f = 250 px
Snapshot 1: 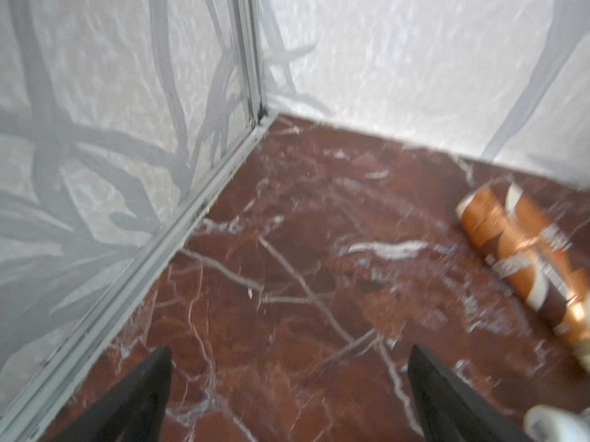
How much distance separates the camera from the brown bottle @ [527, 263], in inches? Maybe 8.9 inches.
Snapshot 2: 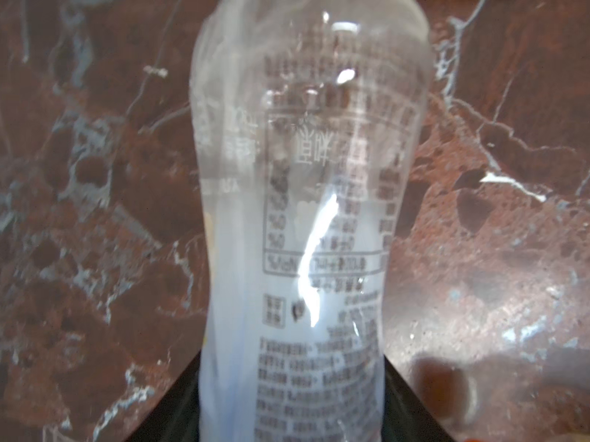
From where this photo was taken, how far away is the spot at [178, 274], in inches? Roughly 5.1 inches from the viewpoint.
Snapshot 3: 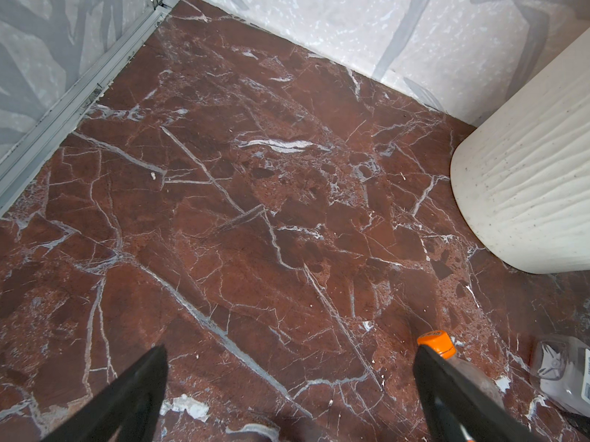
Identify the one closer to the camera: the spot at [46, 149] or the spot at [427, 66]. I'd say the spot at [46, 149].
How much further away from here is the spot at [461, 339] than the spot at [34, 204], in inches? Looks like 2.5 inches.
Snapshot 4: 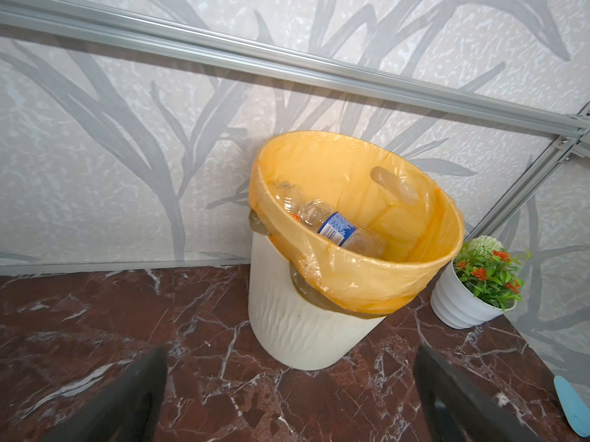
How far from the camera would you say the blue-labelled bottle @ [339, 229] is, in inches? 14.7 inches from the camera.
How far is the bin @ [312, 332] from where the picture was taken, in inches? Roughly 12.9 inches.
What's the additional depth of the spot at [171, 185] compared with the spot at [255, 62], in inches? 4.7 inches behind.
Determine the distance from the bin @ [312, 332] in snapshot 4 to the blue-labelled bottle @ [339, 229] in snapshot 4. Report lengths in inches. They're about 5.5 inches apart.
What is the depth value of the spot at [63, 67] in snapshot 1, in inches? Its depth is about 8.0 inches.
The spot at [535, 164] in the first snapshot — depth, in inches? That's 14.3 inches.
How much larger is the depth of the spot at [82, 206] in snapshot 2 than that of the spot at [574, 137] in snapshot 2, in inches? Roughly 1.1 inches farther from the camera.
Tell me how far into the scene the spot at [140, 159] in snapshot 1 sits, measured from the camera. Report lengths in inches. The camera is 11.6 inches from the spot at [140, 159] in snapshot 1.
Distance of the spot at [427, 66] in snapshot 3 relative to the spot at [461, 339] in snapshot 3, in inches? Looks like 15.2 inches.
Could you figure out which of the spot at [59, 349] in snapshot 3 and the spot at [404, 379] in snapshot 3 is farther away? the spot at [404, 379] in snapshot 3
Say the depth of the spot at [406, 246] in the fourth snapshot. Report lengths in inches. About 15.7 inches.
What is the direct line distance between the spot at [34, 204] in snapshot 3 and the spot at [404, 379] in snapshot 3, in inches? approx 15.9 inches
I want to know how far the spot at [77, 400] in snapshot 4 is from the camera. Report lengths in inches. It's 13.1 inches away.
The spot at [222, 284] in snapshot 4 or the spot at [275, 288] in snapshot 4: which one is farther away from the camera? Farther: the spot at [222, 284] in snapshot 4
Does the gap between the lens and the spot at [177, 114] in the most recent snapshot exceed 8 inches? Yes.
